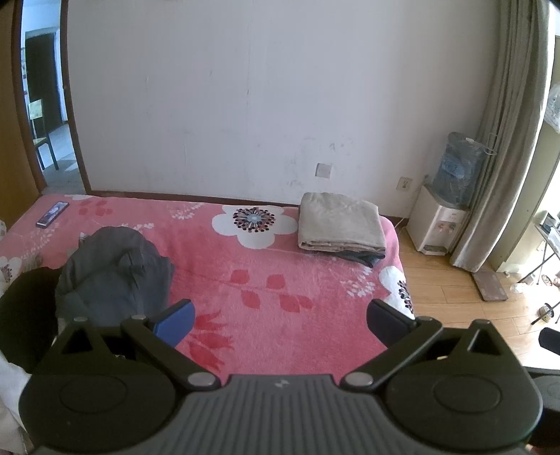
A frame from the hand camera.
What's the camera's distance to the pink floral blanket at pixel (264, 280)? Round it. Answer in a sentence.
The distance from the camera to the pink floral blanket at pixel (264, 280) is 63 cm.
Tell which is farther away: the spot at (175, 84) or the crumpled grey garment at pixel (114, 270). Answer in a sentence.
Of the spot at (175, 84) and the crumpled grey garment at pixel (114, 270), the camera is farther from the spot at (175, 84).
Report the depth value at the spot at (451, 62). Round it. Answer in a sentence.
The spot at (451, 62) lies at roughly 102 cm from the camera.
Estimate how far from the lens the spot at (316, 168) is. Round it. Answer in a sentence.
Along the camera's viewing axis, the spot at (316, 168) is 153 cm out.
